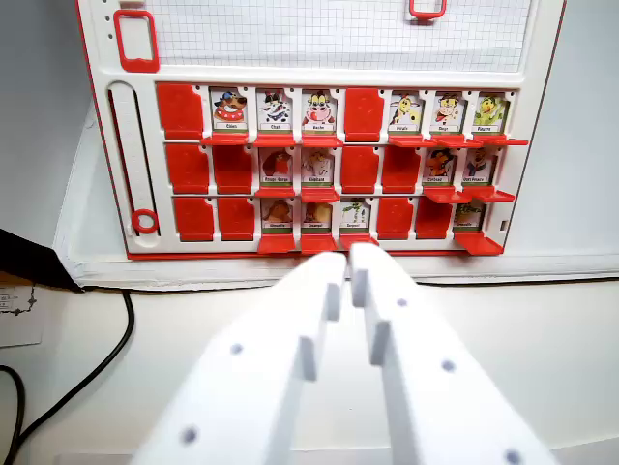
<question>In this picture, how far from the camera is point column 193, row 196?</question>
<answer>10.1 inches.</answer>
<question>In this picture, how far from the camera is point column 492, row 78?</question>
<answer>9.4 inches.</answer>
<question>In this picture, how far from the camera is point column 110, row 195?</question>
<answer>11.6 inches.</answer>
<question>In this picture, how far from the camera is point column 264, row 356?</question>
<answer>2.4 inches.</answer>
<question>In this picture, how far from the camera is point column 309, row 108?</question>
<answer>9.5 inches.</answer>
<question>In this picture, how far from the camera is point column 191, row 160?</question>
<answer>9.6 inches.</answer>
